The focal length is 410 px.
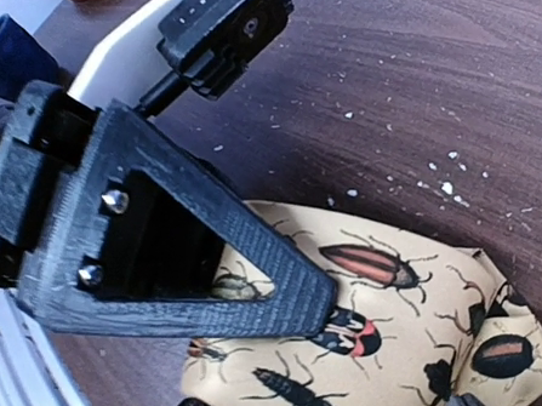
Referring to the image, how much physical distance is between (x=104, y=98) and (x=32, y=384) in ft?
0.637

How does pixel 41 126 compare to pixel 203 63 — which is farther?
pixel 203 63

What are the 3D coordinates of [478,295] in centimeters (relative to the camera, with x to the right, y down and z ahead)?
(5.8, 2.6, 10.3)

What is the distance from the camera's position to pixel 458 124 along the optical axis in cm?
16.2

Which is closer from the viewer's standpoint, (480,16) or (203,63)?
(203,63)

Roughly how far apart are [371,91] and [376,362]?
13.6cm

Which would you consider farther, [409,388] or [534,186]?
[534,186]

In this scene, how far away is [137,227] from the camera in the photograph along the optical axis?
112 mm

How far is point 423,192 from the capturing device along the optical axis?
0.157 metres

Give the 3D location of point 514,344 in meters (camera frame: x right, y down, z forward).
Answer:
(0.071, 0.043, 0.102)

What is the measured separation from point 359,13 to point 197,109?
0.368 ft

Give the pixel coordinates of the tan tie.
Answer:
(412, 336)

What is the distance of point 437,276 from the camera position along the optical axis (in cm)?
10.3

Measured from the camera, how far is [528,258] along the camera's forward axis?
127 millimetres

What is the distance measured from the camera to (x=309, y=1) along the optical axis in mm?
244

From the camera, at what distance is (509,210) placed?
5.42 inches

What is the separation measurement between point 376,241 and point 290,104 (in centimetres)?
11.9

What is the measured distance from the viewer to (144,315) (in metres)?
0.102
